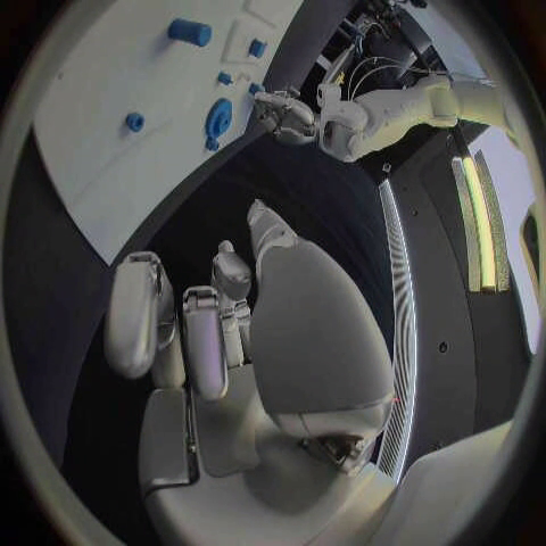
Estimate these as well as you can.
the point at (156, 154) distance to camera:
141mm
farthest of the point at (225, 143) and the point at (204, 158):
the point at (225, 143)
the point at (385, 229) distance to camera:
1707mm
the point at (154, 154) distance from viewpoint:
137mm
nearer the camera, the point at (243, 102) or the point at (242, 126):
the point at (243, 102)
